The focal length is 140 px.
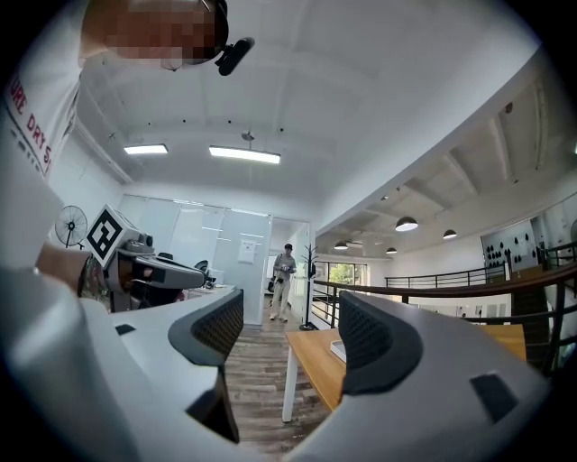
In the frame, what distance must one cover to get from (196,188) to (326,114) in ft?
10.744

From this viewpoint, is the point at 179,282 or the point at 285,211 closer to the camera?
the point at 179,282

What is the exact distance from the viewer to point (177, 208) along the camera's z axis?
264.9cm

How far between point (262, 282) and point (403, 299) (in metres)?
2.493

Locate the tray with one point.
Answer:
(339,351)

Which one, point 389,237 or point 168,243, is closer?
point 168,243

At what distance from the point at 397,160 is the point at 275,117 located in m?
2.235

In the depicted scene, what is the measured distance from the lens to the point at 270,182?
3.333 meters

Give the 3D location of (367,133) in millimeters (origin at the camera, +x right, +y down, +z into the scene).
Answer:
(1183, -1459, 1672)

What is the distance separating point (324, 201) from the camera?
10.211ft

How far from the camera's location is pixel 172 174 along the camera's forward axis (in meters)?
2.777

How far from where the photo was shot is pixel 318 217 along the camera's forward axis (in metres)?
3.289

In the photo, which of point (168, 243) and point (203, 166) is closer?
point (168, 243)

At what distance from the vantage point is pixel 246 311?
2534 mm

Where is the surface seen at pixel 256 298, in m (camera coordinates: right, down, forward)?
(-0.709, 1.479, 2.669)

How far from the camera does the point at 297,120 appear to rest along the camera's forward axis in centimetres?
223.0

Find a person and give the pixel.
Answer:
(281,281)

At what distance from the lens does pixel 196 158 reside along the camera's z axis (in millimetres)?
2927

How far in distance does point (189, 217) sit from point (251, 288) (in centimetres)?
211.9
